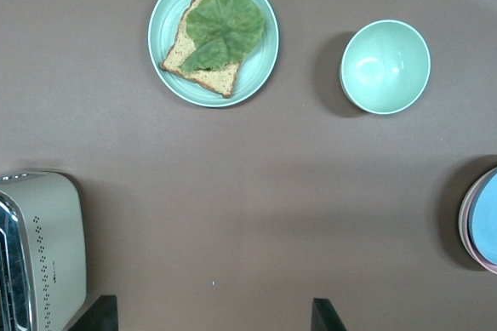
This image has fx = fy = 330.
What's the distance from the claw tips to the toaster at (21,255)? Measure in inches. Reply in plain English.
The Euclidean distance from the gripper fingertips to the toaster at (21,255) is 13.2 in.
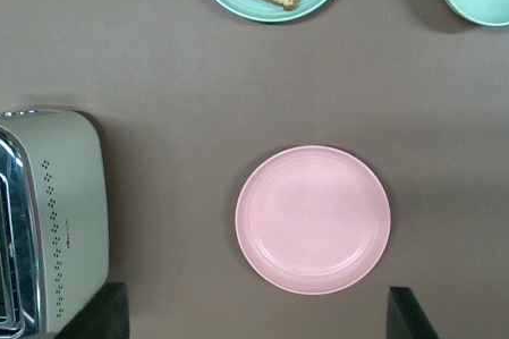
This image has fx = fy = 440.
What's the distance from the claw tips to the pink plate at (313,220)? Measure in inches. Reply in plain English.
The Euclidean distance from the gripper fingertips to the pink plate at (313,220) is 16.6 in.
